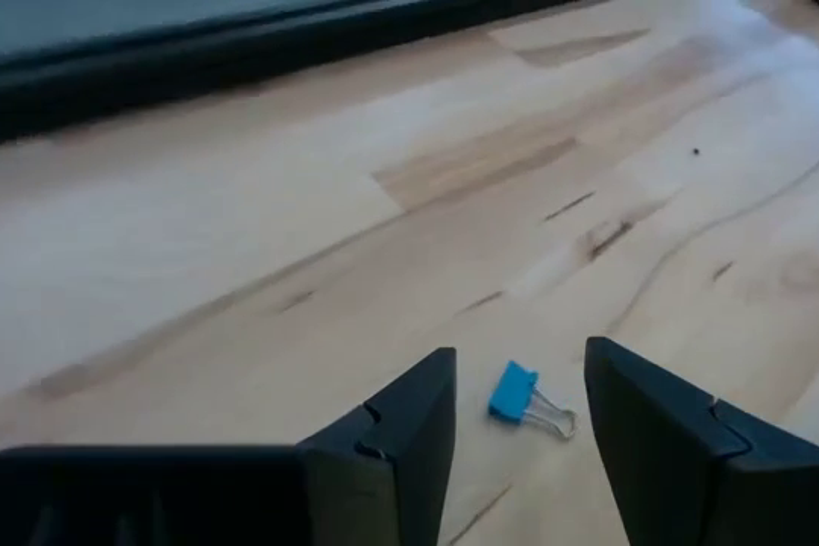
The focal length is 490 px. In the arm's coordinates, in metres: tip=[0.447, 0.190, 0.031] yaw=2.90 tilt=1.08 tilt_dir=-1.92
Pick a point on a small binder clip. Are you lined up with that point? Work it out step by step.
Small binder clip: pixel (513, 395)
Going straight down, the gripper lands at: (496, 423)
Gap right in the picture: about 0.004 m
Gap up in the picture: about 0.007 m
Picture right, in the arm's axes = (cos(yaw), sin(yaw)) = (cos(2.90), sin(2.90)) = (-0.971, 0.239)
Picture up, in the arm's axes = (-sin(yaw), cos(yaw)) = (-0.239, -0.971)
Move = gap right * picture right + gap up * picture up = 0.004 * (-0.971, 0.239) + 0.007 * (-0.239, -0.971) = (-0.006, -0.006) m
New position = tip + move = (0.447, 0.190) + (-0.006, -0.006) = (0.441, 0.184) m
Distance to move = sqrt((-0.006)^2 + (-0.006)^2) = 0.008 m
Lined up (within 0.02 m)? 0.008 < 0.02, so yes
